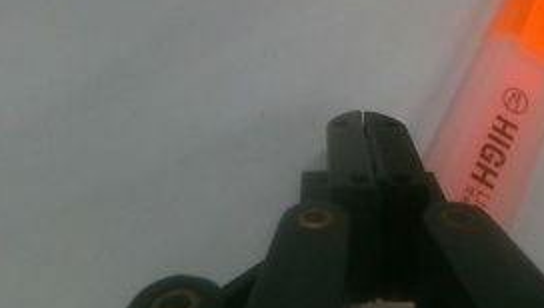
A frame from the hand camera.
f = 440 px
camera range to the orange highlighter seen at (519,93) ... 110 mm
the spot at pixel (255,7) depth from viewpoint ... 122 mm
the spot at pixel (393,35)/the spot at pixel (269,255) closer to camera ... the spot at pixel (269,255)
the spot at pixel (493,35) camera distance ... 118 mm
